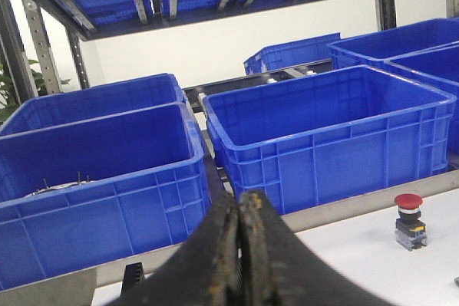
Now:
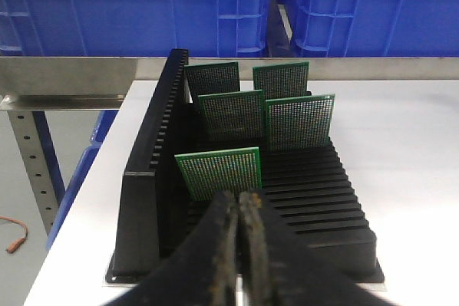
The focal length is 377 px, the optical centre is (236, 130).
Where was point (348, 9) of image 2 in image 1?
[274, 177]
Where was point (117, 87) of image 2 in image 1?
[80, 299]
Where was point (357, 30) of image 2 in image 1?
[287, 190]
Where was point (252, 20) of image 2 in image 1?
[195, 205]
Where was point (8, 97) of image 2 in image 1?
out of view
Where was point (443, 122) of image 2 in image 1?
[382, 261]
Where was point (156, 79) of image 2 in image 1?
[117, 281]
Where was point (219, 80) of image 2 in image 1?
hidden
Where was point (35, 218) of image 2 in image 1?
out of view
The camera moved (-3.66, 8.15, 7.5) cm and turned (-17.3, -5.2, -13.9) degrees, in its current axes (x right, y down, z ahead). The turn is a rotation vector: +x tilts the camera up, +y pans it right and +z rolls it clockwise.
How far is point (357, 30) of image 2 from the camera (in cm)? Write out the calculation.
Match in image 1: (287, 190)
Lens distortion: small
Without the rotation = (287, 190) rotated by (17.3, 5.2, 13.9) degrees = (320, 91)
Disparity in y = 91 - 30 = 61 px
Pixels from centre = 91 - 130 = -39 px
Depth = (focal length × move down - pixels from centre × move ahead) / disparity = (377 × 8.15 - (-39) × 7.5) / 61 = (3072.55 - (-292.5)) / 61 = 3365.05 / 61 = 55.2 cm
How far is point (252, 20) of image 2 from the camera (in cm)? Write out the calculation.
Match in image 1: (195, 205)
Lens distortion: small
Without the rotation = (195, 205) rotated by (17.3, 5.2, 13.9) degrees = (227, 83)
Disparity in y = 83 - 20 = 63 px
Pixels from centre = 83 - 130 = -47 px
Depth = (focal length × move down - pixels from centre × move ahead) / disparity = (377 × 8.15 - (-47) × 7.5) / 63 = (3072.55 - (-352.5)) / 63 = 3425.05 / 63 = 54.4 cm
